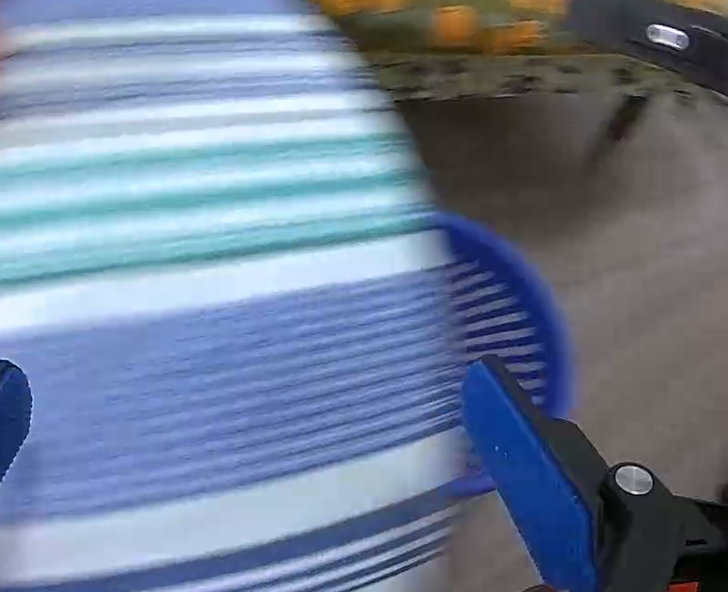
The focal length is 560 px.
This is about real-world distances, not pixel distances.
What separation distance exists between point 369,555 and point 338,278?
8.5cm

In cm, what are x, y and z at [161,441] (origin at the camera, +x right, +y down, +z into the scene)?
(-4.9, 3.8, 13.1)

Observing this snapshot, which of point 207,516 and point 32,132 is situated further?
point 32,132

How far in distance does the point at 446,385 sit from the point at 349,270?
0.048 metres

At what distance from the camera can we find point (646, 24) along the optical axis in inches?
4.99

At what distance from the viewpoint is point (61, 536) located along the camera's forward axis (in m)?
0.109

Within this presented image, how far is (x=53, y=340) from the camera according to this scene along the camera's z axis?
0.133 m

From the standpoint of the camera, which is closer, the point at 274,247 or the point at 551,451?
the point at 551,451

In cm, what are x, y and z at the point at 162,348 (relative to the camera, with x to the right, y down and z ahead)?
(-5.4, 1.5, 14.4)

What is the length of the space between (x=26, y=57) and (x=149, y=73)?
54mm

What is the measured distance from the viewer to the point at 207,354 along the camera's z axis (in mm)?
148

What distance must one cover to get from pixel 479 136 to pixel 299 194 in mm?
895

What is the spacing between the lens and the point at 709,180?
4.289 ft

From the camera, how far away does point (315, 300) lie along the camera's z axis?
6.66 inches

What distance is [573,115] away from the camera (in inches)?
46.51

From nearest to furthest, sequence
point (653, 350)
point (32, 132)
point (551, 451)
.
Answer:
point (551, 451), point (32, 132), point (653, 350)

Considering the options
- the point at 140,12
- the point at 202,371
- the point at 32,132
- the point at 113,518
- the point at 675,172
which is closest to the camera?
the point at 113,518

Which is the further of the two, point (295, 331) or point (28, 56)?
point (28, 56)

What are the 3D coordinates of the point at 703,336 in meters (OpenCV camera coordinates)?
(0.688, 0.104, 0.969)

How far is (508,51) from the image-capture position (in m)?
0.570

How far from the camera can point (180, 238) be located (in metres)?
0.164

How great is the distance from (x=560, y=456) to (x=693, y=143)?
1.659 m

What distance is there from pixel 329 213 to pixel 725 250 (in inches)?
52.69
